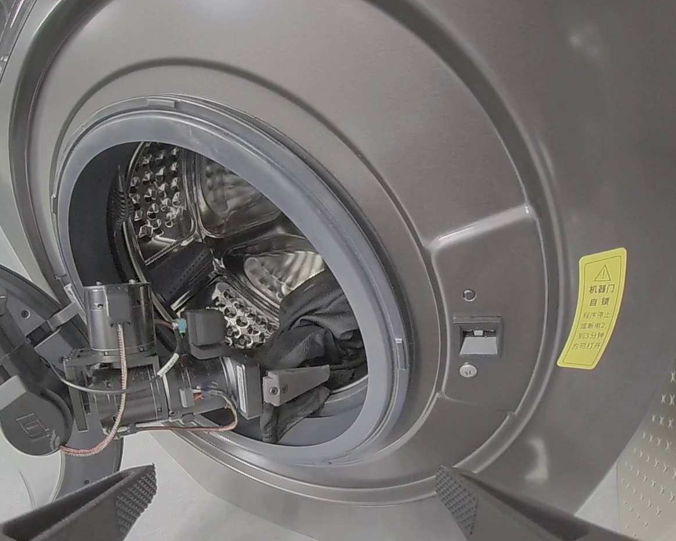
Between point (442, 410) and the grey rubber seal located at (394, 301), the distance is 78 mm.
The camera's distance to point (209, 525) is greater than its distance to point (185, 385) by 244 mm.
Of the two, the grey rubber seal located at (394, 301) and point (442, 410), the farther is point (442, 410).
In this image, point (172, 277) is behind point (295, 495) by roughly 155 mm.
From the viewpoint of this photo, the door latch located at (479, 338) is 131 mm away.
